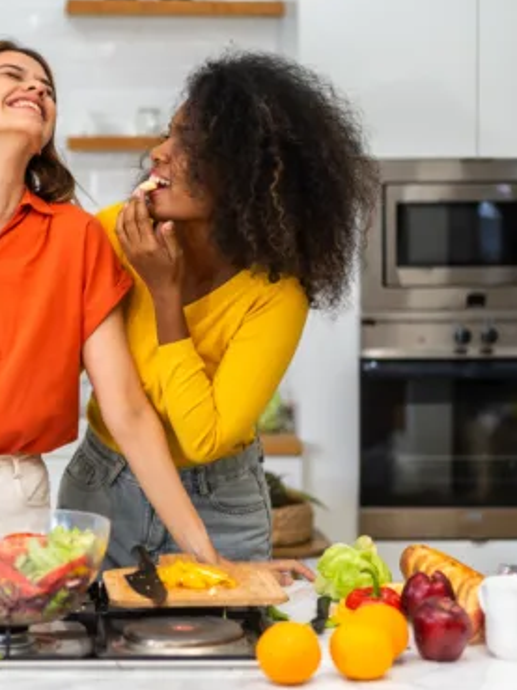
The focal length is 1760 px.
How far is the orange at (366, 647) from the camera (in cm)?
203.0
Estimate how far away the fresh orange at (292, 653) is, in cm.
213.0
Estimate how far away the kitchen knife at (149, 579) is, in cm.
231.9
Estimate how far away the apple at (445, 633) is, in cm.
214.1
